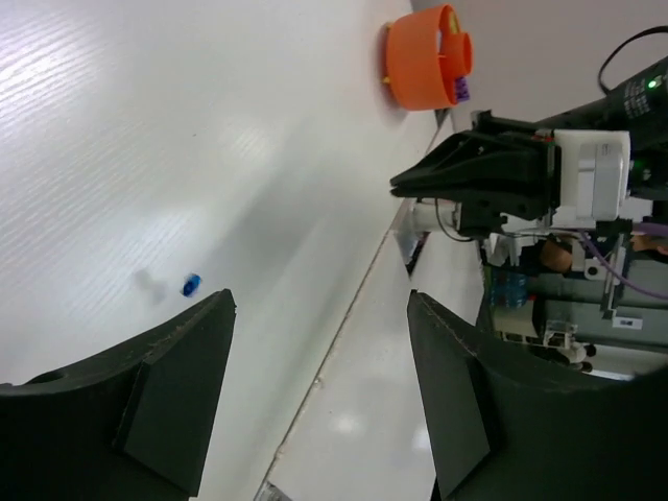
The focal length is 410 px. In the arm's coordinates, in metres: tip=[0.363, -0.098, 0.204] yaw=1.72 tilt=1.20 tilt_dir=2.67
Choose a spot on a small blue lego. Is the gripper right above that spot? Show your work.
Small blue lego: pixel (193, 281)
Where the gripper would land: (68, 280)
Offset right in the image: about 0.096 m
Offset up in the image: about -0.007 m
Image right, in the arm's axes = (cos(yaw), sin(yaw)) = (cos(1.72), sin(1.72)) = (-0.149, 0.989)
Image up, in the arm's axes = (-sin(yaw), cos(yaw)) = (-0.989, -0.149)
Move = offset right * image right + offset up * image up = 0.096 * (-0.149, 0.989) + (-0.007) * (-0.989, -0.149) = (-0.007, 0.096) m
Goal = tip + move = (0.363, -0.098) + (-0.007, 0.096) = (0.356, -0.002) m
Distance to move = sqrt((-0.007)^2 + 0.096^2) = 0.096 m
Lined up (within 0.02 m)? 0.096 >= 0.02, so no
